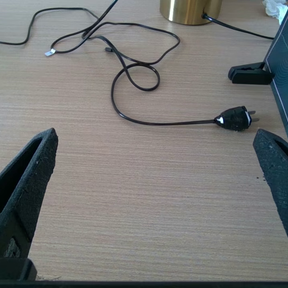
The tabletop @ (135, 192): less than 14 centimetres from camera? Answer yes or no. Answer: No
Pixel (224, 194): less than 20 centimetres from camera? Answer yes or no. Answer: No
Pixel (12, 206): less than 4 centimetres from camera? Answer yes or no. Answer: No
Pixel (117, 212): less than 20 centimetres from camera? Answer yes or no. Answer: No
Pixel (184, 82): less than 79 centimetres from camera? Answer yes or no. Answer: Yes
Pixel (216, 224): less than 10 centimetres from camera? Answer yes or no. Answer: No
